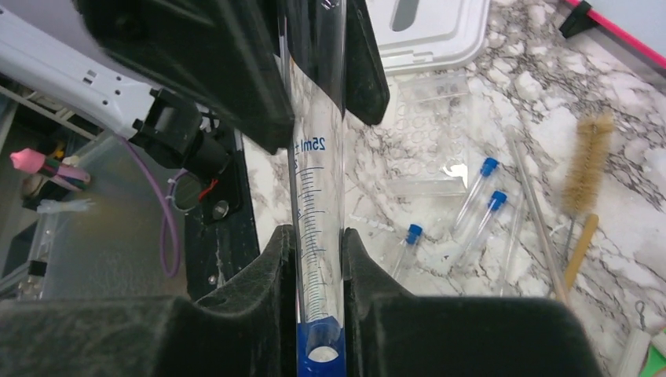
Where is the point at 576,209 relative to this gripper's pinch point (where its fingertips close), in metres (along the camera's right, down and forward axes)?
(0.207, -0.003, 0.133)

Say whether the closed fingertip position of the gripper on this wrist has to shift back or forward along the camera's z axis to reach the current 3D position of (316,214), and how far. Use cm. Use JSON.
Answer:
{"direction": "back", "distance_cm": 3.9}

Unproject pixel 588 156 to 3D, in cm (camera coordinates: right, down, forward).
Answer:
(21.4, -2.8, 28.4)

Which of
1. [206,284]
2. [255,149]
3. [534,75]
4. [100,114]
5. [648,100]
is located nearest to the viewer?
[648,100]

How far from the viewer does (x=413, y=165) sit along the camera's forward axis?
386 millimetres

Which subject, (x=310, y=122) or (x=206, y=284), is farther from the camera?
(x=206, y=284)

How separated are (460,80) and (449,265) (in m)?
0.221

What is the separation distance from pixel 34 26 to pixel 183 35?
0.389 m

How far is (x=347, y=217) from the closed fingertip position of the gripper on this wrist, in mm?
251

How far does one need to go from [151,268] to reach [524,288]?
1.652 feet

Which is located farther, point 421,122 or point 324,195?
point 421,122

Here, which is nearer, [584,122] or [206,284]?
[584,122]

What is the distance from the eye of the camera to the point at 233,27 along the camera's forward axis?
0.086m

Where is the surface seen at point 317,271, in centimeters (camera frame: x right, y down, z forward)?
(-0.6, 2.7, 11.2)

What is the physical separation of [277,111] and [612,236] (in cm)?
30.9

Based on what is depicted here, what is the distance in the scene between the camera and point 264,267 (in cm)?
9.5

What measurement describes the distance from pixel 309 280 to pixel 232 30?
7.7 centimetres

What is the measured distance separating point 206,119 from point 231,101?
537 mm

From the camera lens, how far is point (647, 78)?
0.310 metres

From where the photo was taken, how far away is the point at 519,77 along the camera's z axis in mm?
370

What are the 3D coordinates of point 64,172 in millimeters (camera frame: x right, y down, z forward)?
(-564, -38, 702)

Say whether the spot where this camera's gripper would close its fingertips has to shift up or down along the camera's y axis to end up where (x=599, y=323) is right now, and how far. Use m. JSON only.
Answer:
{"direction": "down", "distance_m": 0.082}

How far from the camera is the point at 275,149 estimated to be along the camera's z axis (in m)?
0.096

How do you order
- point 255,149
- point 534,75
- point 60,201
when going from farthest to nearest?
point 60,201 → point 255,149 → point 534,75

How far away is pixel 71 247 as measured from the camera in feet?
2.196

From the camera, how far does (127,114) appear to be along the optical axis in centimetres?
40.5

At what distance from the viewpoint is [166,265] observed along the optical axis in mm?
511
